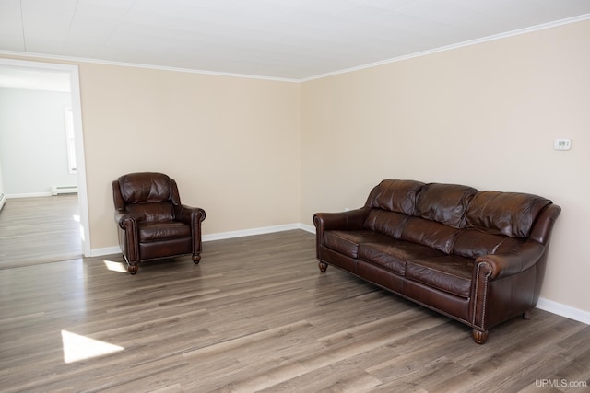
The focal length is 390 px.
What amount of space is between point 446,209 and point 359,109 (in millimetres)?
2074

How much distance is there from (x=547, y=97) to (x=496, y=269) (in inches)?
66.5

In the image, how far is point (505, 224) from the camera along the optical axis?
10.7 feet

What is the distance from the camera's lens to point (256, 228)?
6250mm

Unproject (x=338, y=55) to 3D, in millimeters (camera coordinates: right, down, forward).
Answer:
(508, -1636, 4492)

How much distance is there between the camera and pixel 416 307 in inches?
137

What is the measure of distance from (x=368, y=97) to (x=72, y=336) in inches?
164

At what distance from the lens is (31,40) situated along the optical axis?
384 centimetres

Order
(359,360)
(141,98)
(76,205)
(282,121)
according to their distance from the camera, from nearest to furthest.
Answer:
(359,360), (141,98), (282,121), (76,205)

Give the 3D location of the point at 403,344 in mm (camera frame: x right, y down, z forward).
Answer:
(796, 1091, 2846)

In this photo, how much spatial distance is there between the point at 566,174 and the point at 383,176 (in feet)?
6.80

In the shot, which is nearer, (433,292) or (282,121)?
(433,292)

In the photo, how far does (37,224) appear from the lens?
677 cm

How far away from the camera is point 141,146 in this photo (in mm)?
5191

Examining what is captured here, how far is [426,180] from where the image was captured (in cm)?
443

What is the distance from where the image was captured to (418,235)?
386 cm

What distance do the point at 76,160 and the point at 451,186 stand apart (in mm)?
4386

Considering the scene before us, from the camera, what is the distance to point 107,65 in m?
4.86

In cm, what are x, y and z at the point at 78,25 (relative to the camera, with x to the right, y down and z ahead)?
(-187, -148, 335)

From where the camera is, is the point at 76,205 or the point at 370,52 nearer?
the point at 370,52

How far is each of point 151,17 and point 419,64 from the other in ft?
9.36

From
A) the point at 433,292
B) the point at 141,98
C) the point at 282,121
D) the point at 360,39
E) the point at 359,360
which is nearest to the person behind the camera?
the point at 359,360

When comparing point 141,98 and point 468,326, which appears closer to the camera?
point 468,326
